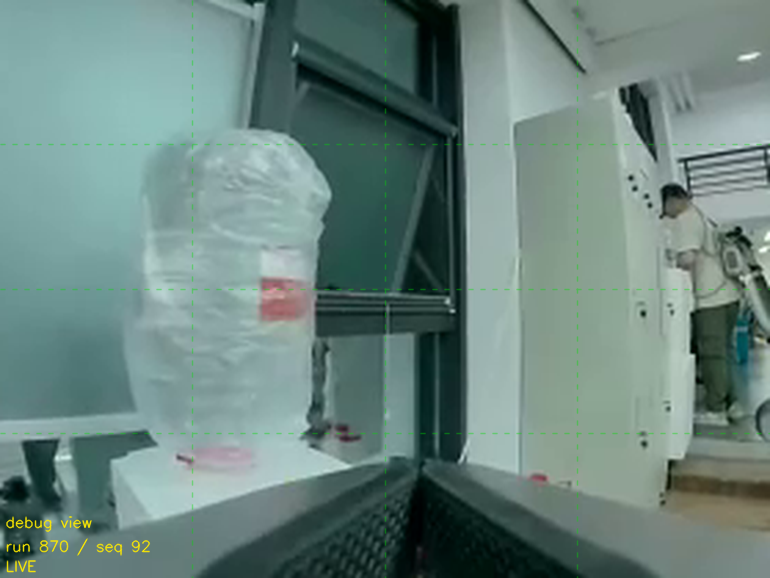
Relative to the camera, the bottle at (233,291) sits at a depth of 499 mm.
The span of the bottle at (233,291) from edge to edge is 243 mm.
